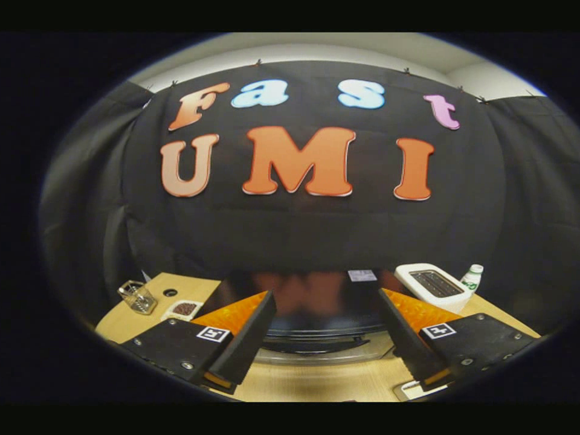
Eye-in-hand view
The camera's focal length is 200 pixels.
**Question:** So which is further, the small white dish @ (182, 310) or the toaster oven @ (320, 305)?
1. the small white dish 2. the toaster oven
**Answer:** 1

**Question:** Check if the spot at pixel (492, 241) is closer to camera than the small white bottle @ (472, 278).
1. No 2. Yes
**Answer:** 1

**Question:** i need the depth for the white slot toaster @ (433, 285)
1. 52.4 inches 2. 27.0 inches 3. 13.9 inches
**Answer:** 3

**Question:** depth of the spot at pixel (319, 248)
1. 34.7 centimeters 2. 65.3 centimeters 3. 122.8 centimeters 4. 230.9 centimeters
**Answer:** 2

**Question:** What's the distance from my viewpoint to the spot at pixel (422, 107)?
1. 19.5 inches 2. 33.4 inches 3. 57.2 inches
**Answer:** 1

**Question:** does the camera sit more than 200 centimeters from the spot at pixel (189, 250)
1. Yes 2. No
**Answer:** 2

